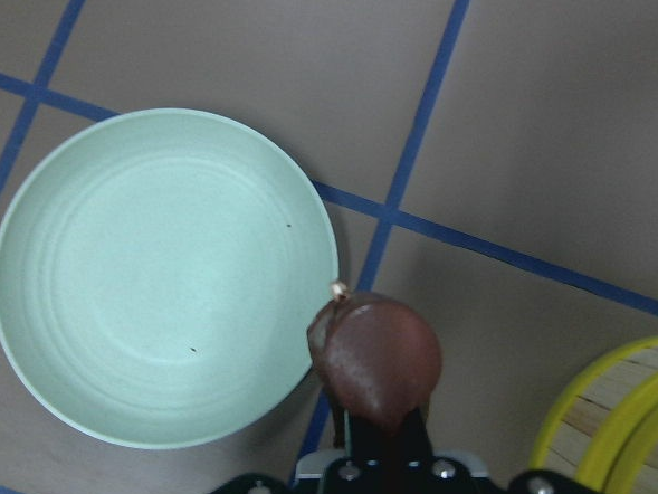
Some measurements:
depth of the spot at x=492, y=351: 32.4 centimetres
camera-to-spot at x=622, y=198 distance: 33.2 centimetres
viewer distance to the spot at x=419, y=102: 33.6 centimetres
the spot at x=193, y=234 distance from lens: 32.7 centimetres
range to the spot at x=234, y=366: 32.0 centimetres
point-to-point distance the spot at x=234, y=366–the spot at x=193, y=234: 8.6 centimetres
